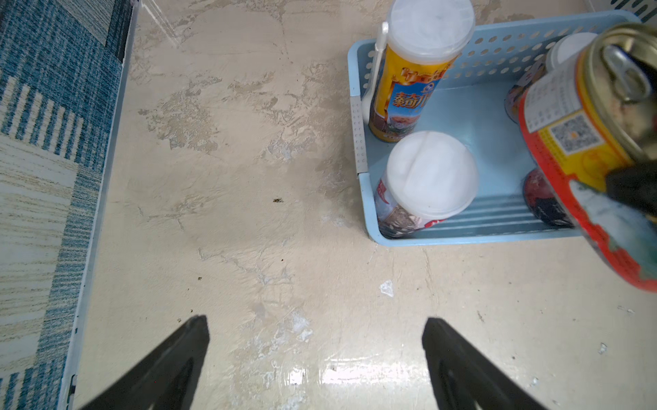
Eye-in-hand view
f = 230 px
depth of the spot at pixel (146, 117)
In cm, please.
35.2

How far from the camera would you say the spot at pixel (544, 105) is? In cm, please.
14.0

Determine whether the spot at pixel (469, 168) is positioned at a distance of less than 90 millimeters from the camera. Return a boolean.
false

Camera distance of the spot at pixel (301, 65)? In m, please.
0.350

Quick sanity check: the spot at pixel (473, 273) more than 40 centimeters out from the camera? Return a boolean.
false

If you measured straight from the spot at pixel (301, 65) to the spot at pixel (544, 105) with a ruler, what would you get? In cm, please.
29.9

